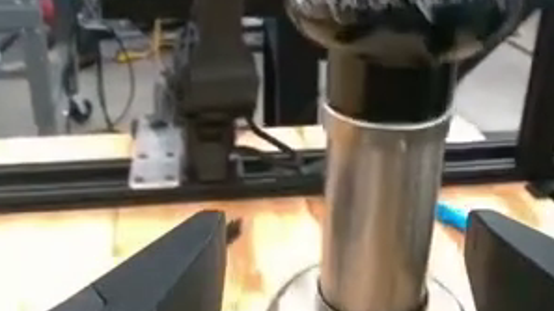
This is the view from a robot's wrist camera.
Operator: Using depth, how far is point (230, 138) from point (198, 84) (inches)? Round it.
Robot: Around 3 in
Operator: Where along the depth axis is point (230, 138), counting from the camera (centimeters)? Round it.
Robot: Around 60 cm
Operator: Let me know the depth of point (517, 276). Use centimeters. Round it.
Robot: Around 9 cm
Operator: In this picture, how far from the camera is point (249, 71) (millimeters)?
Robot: Around 551 mm
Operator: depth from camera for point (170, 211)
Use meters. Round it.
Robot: Around 0.61 m
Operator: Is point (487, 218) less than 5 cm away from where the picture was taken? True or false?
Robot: False
